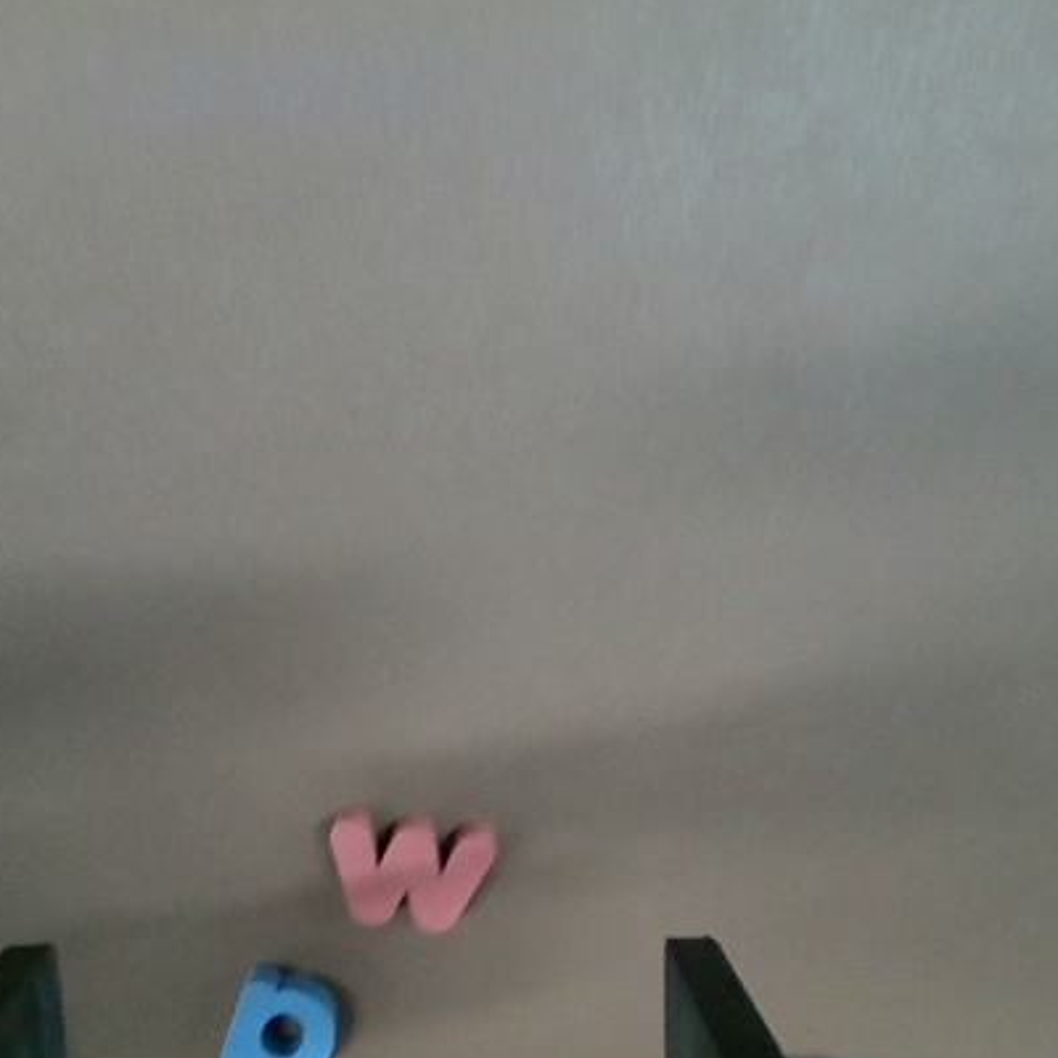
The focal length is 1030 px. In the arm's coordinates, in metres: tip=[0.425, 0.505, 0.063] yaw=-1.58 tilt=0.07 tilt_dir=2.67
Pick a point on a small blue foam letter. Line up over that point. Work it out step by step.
Small blue foam letter: at (281, 1040)
Where the gripper would land: (388, 809)
Gap right in the picture ≈ -0.026 m
Gap up in the picture ≈ -0.054 m
Picture right, in the arm's axes = (cos(yaw), sin(yaw)) = (cos(-1.58), sin(-1.58)) = (-0.009, -1.000)
Picture up, in the arm's axes = (-sin(yaw), cos(yaw)) = (1.000, -0.009)
Move = gap right × picture right + gap up × picture up = -0.026 × (-0.009, -1.000) + (-0.054) × (1.000, -0.009) = (-0.054, 0.026) m
Goal = tip + move = (0.425, 0.505) + (-0.054, 0.026) = (0.371, 0.531) m
Length of the move = √((-0.054)² + 0.026²) = 0.060 m
Already lined up (within 0.02 m)? 0.060 ≥ 0.02, so no
